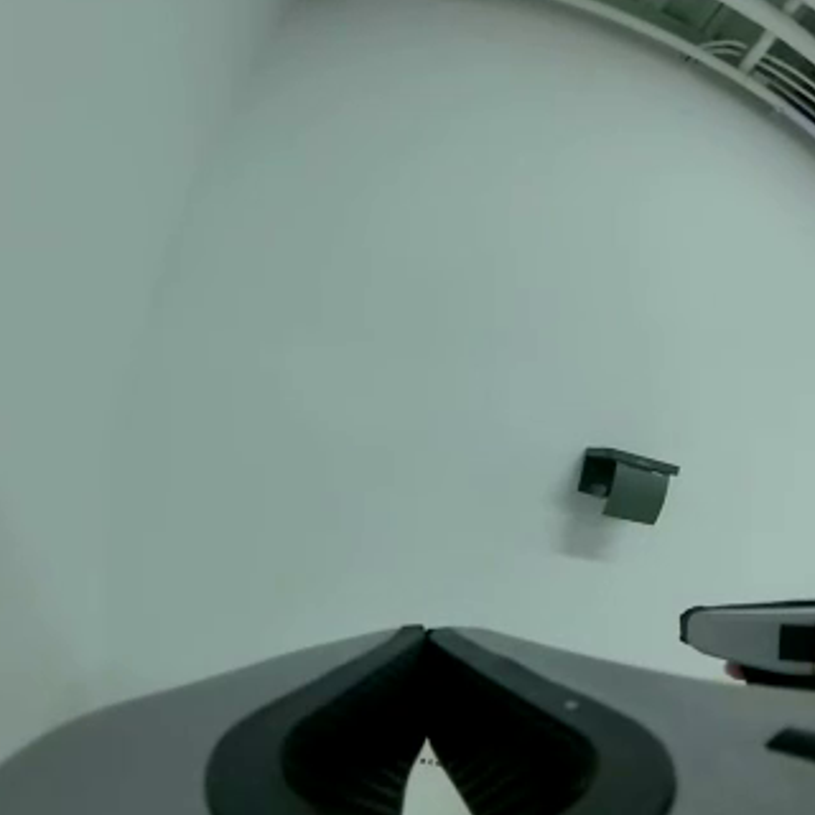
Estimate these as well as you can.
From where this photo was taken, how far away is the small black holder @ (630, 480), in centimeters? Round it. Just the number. 74
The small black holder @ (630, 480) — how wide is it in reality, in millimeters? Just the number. 187
